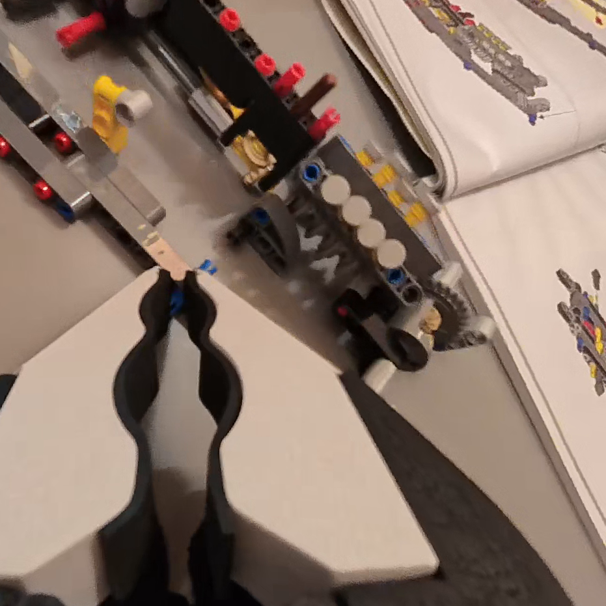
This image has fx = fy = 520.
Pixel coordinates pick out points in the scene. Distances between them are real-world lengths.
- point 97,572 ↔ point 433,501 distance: 0.05 m
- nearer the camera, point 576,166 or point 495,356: point 495,356
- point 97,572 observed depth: 0.06 m
